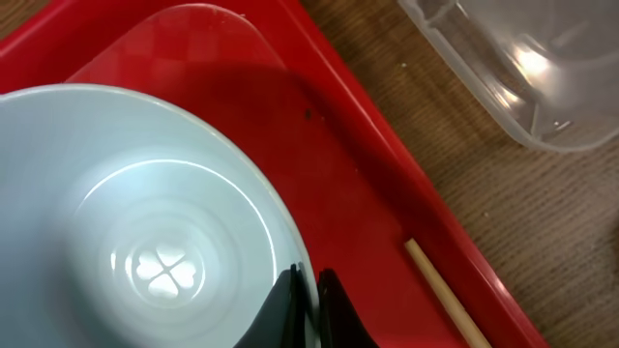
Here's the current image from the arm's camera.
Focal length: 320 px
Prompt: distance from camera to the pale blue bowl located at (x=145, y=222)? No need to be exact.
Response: Approximately 12 centimeters

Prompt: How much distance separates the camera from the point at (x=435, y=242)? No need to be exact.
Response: Approximately 11 centimeters

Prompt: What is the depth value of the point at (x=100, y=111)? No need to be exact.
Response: Approximately 9 centimeters

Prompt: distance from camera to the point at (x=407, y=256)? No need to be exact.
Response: Approximately 12 centimeters

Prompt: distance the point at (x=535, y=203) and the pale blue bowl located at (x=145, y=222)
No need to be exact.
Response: Approximately 15 centimeters

